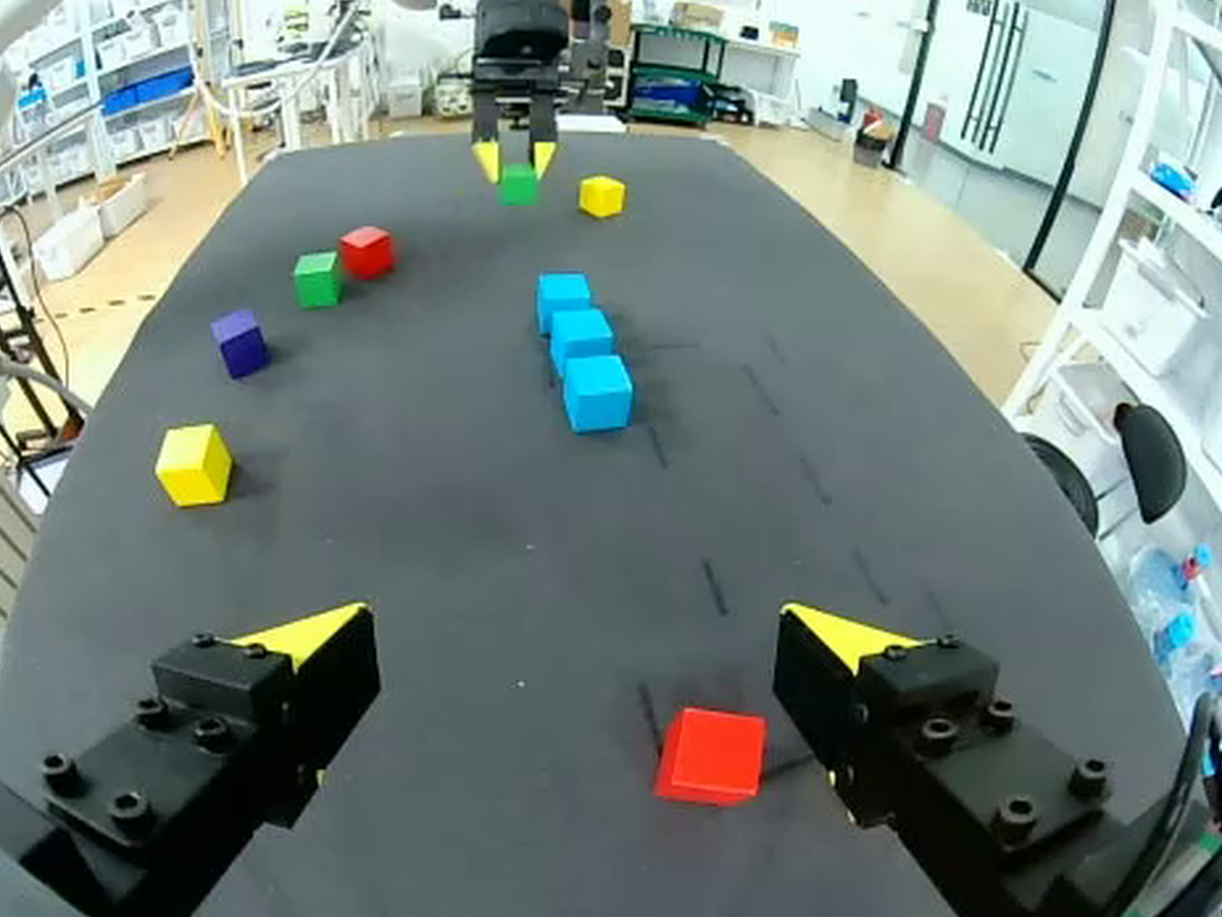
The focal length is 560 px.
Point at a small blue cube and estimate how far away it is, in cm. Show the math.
Location: (593, 383)
Opposite edges: (599, 357), (599, 430)
Span in the image = 430 - 357 = 73 px
Real span ≈ 4.0 cm
Distance from the camera = focal length · real span / span in the image = 560 · 4.0 / 73 = 30.7 cm
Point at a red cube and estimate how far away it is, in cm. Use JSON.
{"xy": [712, 752], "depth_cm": 16.0}
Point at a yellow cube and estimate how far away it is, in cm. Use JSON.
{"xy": [196, 462], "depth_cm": 22.1}
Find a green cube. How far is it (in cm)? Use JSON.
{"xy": [319, 277], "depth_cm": 35.9}
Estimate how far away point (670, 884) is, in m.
0.15
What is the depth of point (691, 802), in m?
0.17
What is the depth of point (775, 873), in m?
0.15
